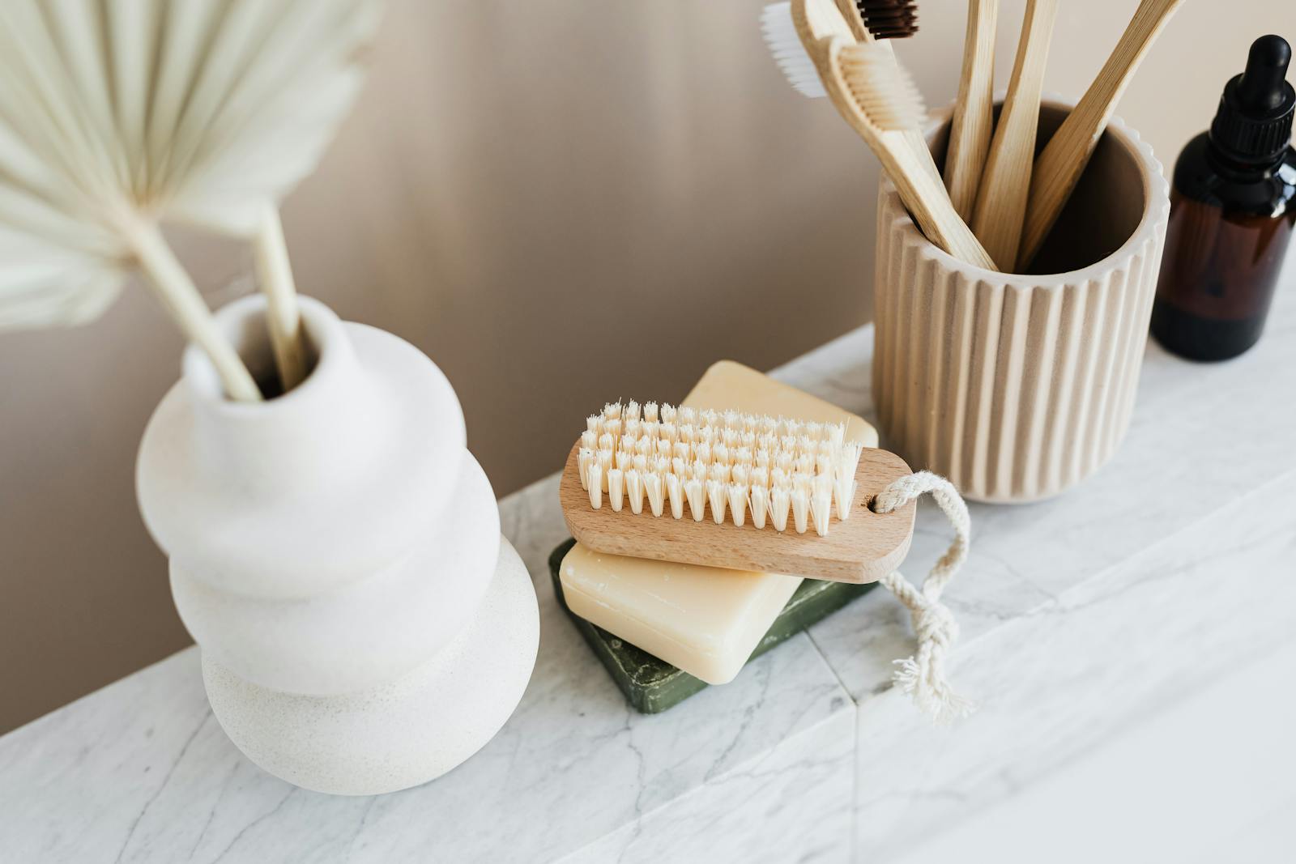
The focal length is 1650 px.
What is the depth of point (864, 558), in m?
0.423
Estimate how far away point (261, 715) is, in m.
0.415
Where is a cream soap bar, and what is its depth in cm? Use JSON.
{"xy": [697, 593], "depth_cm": 43.9}
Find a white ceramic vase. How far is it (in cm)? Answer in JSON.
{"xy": [338, 561], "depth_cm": 35.9}
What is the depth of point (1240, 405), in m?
0.529
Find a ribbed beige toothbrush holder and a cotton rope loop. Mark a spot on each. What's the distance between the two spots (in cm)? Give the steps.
Ribbed beige toothbrush holder: at (1021, 333), depth ≈ 43.3 cm
Cotton rope loop: at (927, 598), depth ≈ 47.1 cm
Difference in the image plane ≈ 7.6 cm
Depth difference = 47.1 − 43.3 = 3.8 cm
Distance = √(difference in the image plane² + depth difference²) = √(7.6² + 3.8²) = 8.5 cm
